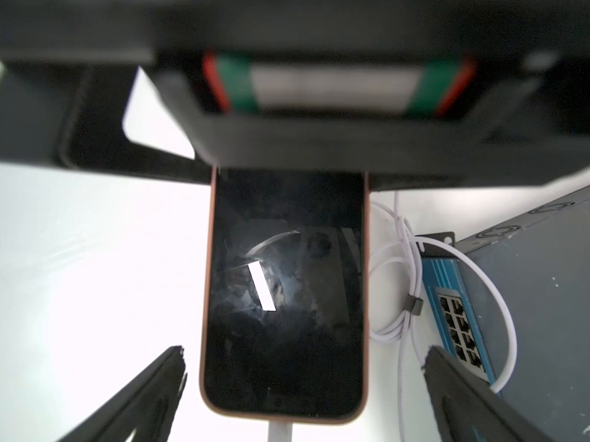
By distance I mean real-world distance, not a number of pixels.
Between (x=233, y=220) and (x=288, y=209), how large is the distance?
0.081 feet

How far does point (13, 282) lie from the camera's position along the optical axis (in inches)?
6.70

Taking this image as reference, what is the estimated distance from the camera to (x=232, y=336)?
0.343 ft

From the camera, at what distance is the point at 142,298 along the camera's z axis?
0.184 meters

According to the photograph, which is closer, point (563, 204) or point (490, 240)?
point (490, 240)

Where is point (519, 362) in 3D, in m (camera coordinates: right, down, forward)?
(0.183, 0.108, 0.196)

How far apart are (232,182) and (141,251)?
0.119 m

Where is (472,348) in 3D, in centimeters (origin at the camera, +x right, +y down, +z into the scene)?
(14.9, 10.0, 20.4)

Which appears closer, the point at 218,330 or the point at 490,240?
the point at 218,330

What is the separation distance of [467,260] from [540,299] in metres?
0.088

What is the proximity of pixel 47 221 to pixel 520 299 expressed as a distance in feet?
1.210

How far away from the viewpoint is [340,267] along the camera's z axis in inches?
4.12

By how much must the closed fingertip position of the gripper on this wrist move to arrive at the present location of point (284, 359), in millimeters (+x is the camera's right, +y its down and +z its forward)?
(-9, 4, 7)

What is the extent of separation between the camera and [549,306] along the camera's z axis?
0.210 metres

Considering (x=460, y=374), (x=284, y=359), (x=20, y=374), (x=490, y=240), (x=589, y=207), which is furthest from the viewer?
(x=589, y=207)

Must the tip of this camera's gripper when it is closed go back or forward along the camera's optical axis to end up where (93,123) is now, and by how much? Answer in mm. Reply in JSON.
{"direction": "back", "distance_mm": 36}

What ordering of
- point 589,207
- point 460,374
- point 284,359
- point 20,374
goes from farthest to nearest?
point 589,207 → point 20,374 → point 284,359 → point 460,374

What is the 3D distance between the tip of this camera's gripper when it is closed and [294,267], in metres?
0.033

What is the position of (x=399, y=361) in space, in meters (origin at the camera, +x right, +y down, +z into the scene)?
(0.092, 0.115, 0.216)

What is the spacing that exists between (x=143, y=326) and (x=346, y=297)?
0.516 feet

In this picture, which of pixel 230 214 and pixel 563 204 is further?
pixel 563 204

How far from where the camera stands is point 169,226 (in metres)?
0.194

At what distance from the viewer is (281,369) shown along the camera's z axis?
0.337 ft

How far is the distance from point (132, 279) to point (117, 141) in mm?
150

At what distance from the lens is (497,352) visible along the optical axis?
0.634ft

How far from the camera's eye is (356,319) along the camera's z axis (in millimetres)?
101

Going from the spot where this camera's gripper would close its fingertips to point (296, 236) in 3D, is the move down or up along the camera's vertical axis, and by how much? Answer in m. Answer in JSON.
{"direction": "up", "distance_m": 0.043}
